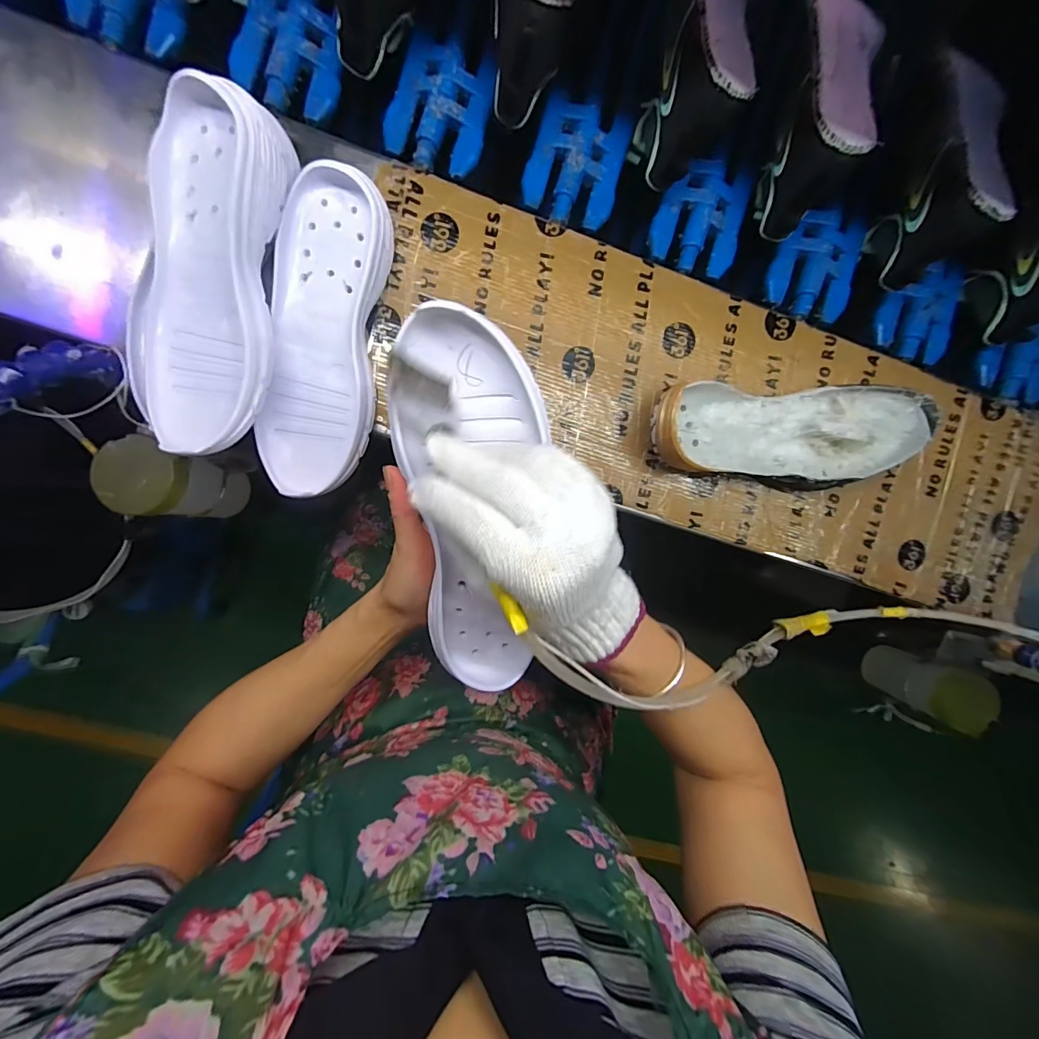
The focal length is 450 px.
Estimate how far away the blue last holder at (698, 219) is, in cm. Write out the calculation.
Opposite edges: (716, 157), (685, 273)
Real span: about 12.6 cm
Span in pixels = sqrt((716 - 685)^2 + (273 - 157)^2) = 120 px
Distance from the camera = focal length * real span / span in pixels = 450 * 12.6 / 120 = 47.2 cm
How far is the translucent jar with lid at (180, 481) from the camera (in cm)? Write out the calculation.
Opposite edges: (89, 476), (249, 478)
Real span: about 16.3 cm
Span in pixels = sqrt((249 - 89)^2 + (478 - 476)^2) = 160 px
Distance from the camera = focal length * real span / span in pixels = 450 * 16.3 / 160 = 45.8 cm
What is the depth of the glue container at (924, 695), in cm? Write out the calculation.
Opposite edges: (861, 660), (999, 714)
Real span: about 20.4 cm
Span in pixels = sqrt((999 - 861)^2 + (714 - 660)^2) = 148 px
Distance from the camera = focal length * real span / span in pixels = 450 * 20.4 / 148 = 62.0 cm
